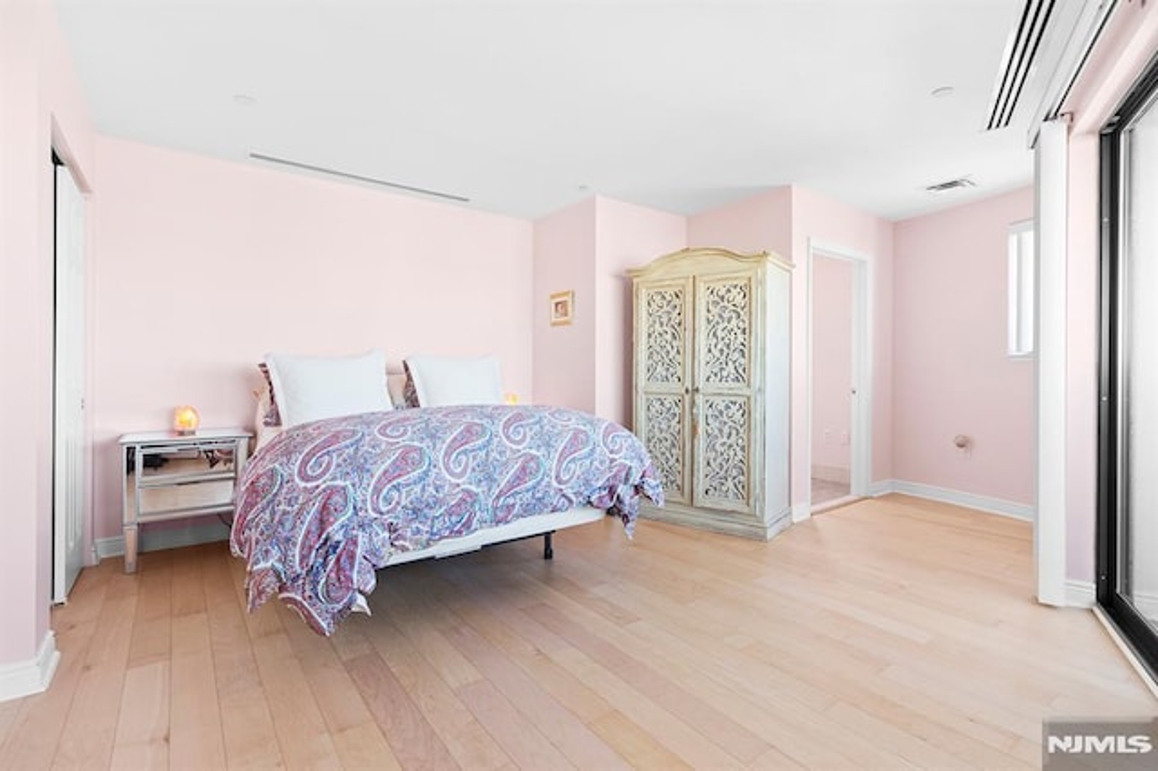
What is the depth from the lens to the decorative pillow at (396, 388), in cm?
388.3
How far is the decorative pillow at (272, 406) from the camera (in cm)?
338.5
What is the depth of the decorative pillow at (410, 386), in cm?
383.4
